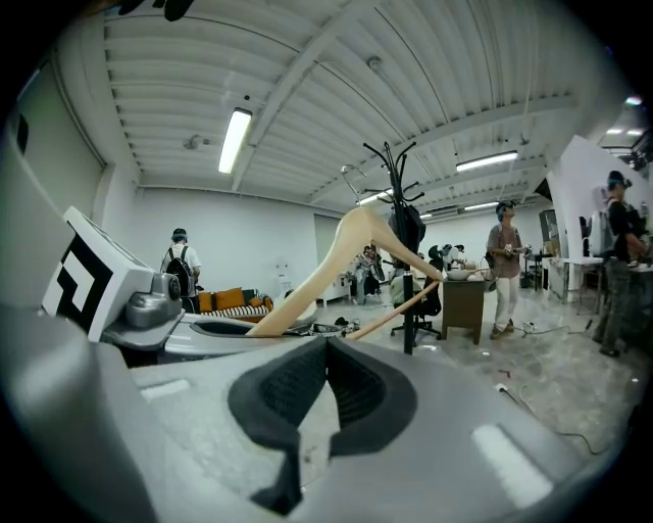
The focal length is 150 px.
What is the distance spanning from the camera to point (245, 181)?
9.431ft

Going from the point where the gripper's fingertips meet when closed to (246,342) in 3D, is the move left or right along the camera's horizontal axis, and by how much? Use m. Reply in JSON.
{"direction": "left", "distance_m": 0.047}

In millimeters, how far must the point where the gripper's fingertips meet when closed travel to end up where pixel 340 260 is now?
80

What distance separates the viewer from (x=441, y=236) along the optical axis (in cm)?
455.2

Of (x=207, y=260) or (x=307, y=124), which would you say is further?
(x=207, y=260)

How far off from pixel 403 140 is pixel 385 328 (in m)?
3.107

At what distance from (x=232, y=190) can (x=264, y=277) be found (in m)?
1.989

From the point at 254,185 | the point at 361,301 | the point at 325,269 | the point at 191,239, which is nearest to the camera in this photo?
the point at 325,269

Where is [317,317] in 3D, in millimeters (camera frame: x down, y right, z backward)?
(1148, -192, -3064)

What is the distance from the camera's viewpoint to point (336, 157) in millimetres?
2513

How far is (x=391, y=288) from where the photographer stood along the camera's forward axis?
2.226 metres

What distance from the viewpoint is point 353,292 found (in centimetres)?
411.9

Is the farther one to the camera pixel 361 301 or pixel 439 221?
pixel 439 221

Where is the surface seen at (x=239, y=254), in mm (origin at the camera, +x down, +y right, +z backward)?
(-137, -1848, -2988)

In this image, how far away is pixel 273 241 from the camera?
3477 millimetres

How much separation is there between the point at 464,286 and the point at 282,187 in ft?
12.679

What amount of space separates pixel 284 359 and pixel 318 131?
263.9 centimetres

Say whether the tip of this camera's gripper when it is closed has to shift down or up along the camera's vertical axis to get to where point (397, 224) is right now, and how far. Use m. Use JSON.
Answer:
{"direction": "up", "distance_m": 0.259}

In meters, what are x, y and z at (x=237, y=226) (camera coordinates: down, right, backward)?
(-0.754, -1.930, -2.998)

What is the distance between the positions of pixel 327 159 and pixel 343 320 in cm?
293.7

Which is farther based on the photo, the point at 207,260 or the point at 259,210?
the point at 259,210

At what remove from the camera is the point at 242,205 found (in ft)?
10.103

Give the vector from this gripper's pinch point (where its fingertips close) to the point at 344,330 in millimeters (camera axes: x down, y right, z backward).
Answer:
(943, 255, -2001)

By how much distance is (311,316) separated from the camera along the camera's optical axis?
279.9 cm

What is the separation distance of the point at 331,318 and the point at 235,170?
3379mm

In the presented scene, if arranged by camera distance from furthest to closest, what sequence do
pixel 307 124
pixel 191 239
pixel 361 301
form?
pixel 361 301 > pixel 191 239 > pixel 307 124

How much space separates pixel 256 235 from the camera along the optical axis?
10.626ft
